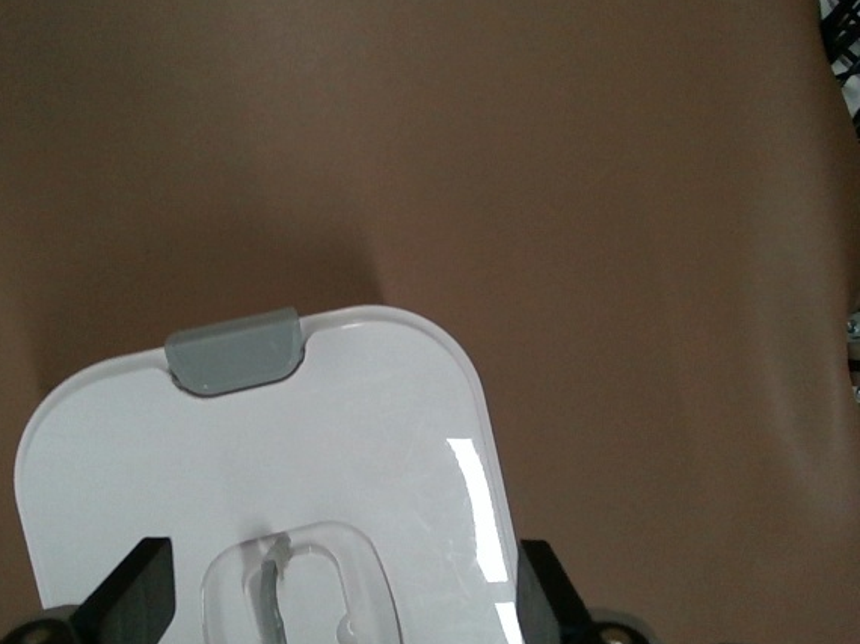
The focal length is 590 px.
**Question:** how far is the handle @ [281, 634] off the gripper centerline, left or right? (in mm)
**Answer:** 40 millimeters left

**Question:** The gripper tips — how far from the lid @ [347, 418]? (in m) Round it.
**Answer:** 0.13 meters

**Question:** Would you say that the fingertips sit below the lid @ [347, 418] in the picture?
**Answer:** yes

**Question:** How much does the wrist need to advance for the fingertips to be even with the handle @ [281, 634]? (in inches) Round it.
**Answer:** 5 inches

